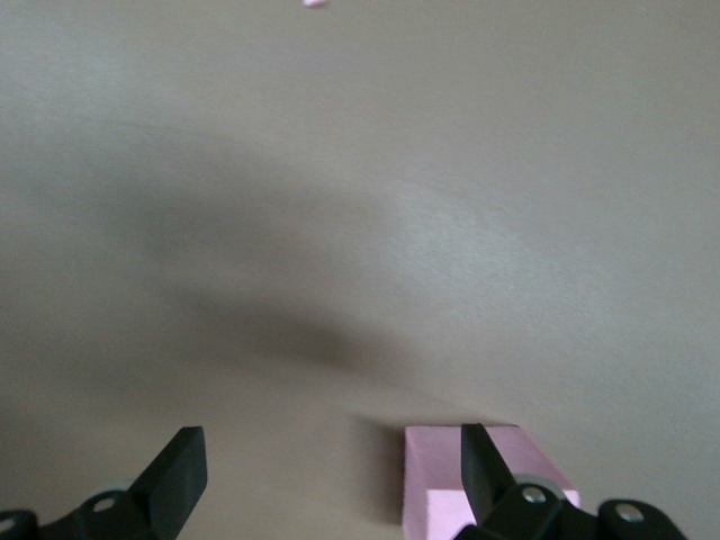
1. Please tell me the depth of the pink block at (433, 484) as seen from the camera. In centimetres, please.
about 17.9 cm
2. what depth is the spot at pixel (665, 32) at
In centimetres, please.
about 21.4 cm
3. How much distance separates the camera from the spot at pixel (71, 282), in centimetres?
about 21.7 cm
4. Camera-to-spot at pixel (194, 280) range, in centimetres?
about 21.9 cm
